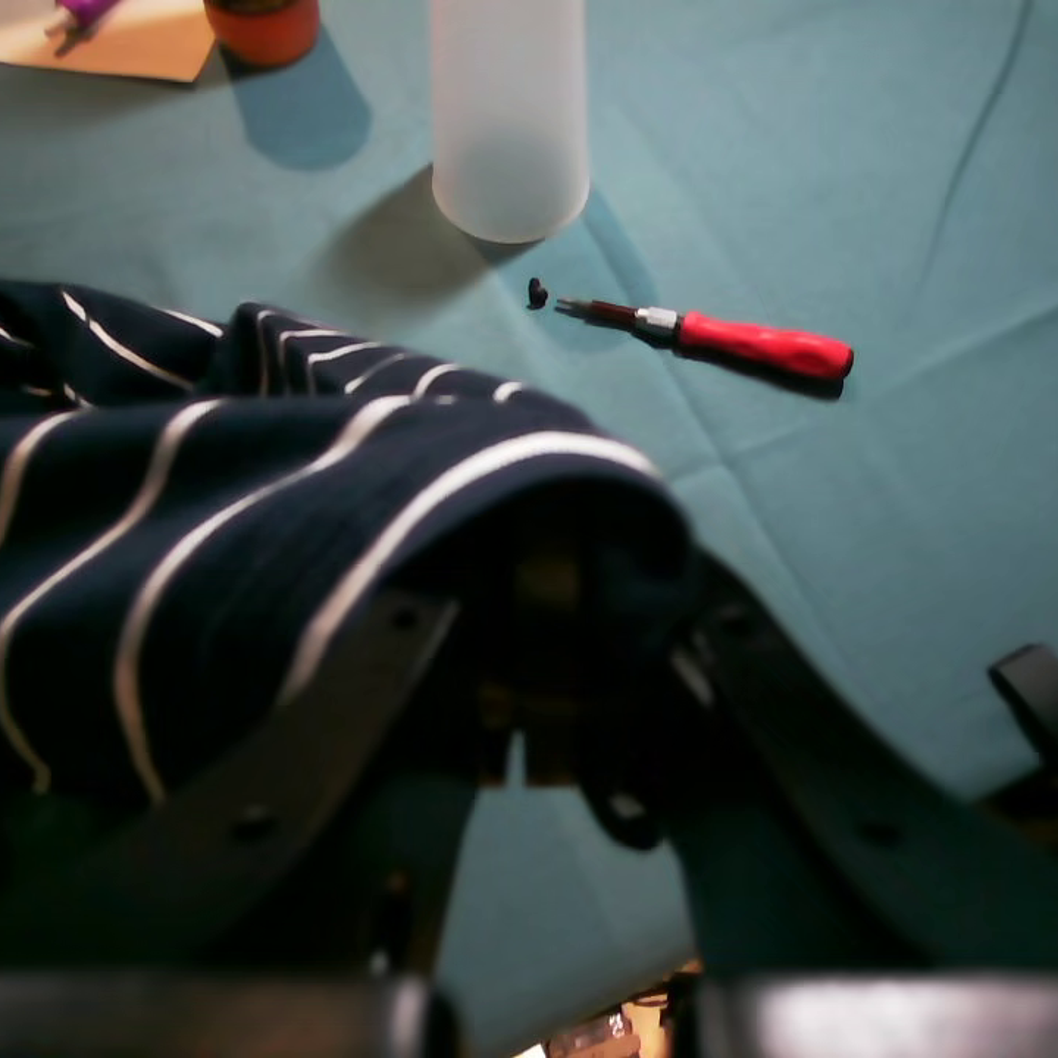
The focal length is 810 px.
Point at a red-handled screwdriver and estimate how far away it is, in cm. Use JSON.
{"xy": [807, 354], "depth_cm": 37.8}
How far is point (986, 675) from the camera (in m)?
0.333
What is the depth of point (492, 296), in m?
0.401
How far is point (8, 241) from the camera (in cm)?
39.5
